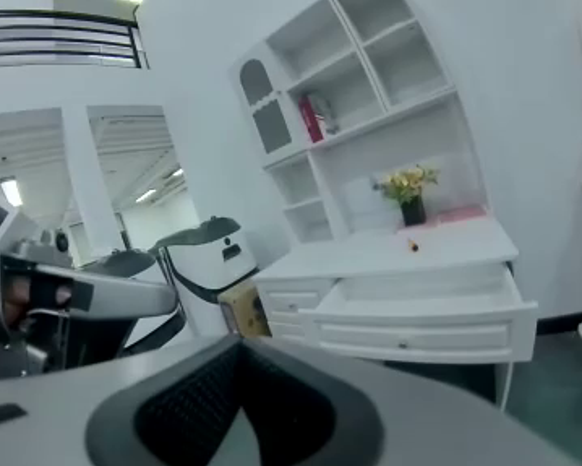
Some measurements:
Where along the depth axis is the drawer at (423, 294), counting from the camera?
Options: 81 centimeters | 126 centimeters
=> 81 centimeters
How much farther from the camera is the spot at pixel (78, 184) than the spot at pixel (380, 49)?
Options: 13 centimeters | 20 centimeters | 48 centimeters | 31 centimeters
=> 48 centimeters
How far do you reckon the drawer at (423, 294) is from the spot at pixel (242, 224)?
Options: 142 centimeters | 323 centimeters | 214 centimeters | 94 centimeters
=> 142 centimeters
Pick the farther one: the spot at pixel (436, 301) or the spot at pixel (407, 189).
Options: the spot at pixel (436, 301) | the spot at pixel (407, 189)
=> the spot at pixel (407, 189)
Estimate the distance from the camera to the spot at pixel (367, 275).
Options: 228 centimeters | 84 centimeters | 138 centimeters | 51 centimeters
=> 84 centimeters
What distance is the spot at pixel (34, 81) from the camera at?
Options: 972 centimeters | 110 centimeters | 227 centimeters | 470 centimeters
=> 110 centimeters
